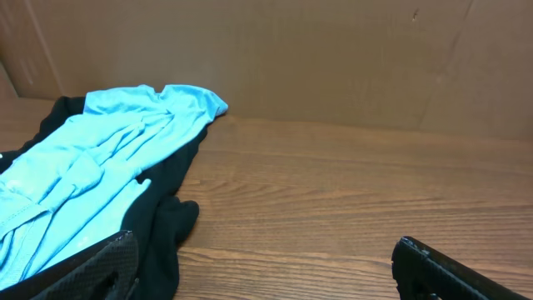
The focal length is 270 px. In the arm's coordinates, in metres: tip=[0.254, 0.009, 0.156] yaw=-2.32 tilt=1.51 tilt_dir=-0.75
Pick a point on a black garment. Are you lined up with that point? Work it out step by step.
Black garment: at (162, 217)
Where the gripper would land, going straight down: below the picture
Gap right in the picture ≈ -0.097 m
Gap up in the picture ≈ 0.145 m
Picture right, in the arm's axes = (cos(yaw), sin(yaw)) = (cos(-2.32), sin(-2.32)) = (-0.681, -0.732)
Picture up, in the arm's axes = (-sin(yaw), cos(yaw)) = (0.732, -0.681)
Move = gap right * picture right + gap up * picture up = -0.097 * (-0.681, -0.732) + 0.145 * (0.732, -0.681) = (0.172, -0.028) m
New position = tip + move = (0.254, 0.009) + (0.172, -0.028) = (0.426, -0.019) m
Length of the move = sqrt(0.172^2 + (-0.028)^2) = 0.174 m
Lined up (within 0.02 m)? 0.174 >= 0.02, so no
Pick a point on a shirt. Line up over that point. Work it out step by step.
Shirt: at (92, 180)
Where the gripper would land, going straight down: below the picture
Gap right in the picture ≈ -0.189 m
Gap up in the picture ≈ 0.182 m
Picture right, in the arm's axes = (cos(yaw), sin(yaw)) = (cos(-2.32), sin(-2.32)) = (-0.681, -0.732)
Picture up, in the arm's axes = (-sin(yaw), cos(yaw)) = (0.732, -0.681)
Move = gap right * picture right + gap up * picture up = -0.189 * (-0.681, -0.732) + 0.182 * (0.732, -0.681) = (0.262, 0.014) m
New position = tip + move = (0.254, 0.009) + (0.262, 0.014) = (0.516, 0.023) m
Length of the move = sqrt(0.262^2 + 0.014^2) = 0.262 m
Lined up before moving (within 0.02 m)? 0.262 >= 0.02, so no
